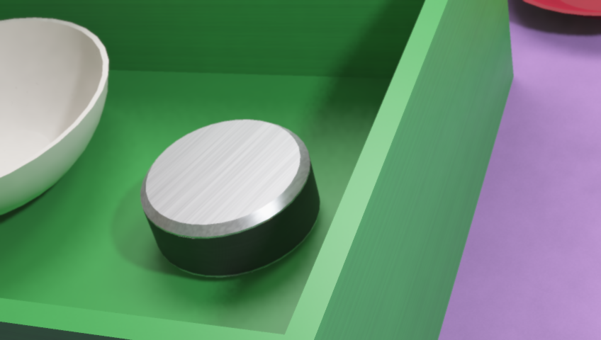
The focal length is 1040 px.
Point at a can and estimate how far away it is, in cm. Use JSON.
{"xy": [231, 197], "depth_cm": 48.6}
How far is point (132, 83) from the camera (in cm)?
64.4
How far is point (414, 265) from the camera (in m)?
0.402
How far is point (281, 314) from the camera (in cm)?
47.1
